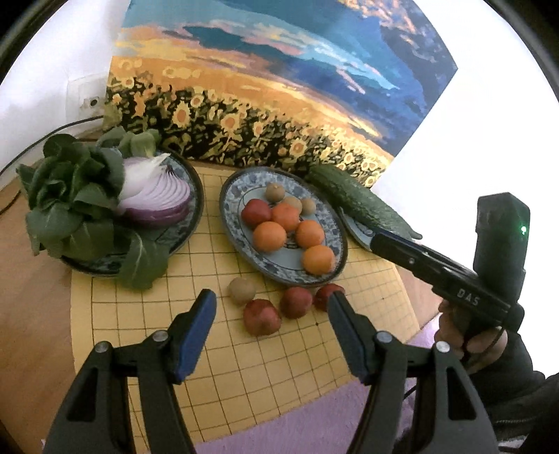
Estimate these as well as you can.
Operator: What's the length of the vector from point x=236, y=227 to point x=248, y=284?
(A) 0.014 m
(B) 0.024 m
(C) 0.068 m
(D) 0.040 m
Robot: C
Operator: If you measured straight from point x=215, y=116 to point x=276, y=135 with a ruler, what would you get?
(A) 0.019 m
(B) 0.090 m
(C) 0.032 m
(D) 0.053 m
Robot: B
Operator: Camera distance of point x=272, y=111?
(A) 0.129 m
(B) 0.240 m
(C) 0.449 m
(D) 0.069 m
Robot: B
